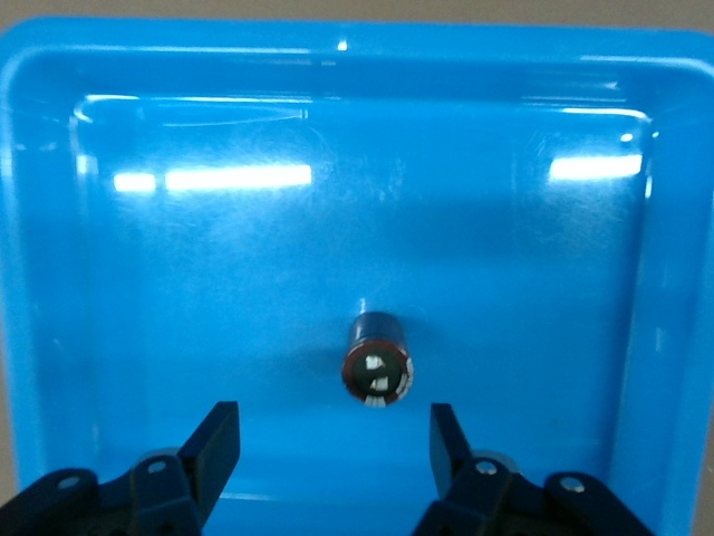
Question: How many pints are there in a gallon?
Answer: Eight pints

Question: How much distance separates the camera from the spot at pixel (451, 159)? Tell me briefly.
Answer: 210 millimetres, roughly.

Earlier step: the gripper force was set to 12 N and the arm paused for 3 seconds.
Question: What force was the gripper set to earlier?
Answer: 12 N

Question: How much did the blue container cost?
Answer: The photo can't tell me what it cost.

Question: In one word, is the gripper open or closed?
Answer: Open

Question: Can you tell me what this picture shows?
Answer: A shiny blue plastic tray holds a small dark cylinder with metal terminals on its end, with two black gripper fingers reaching in from the bottom edge.

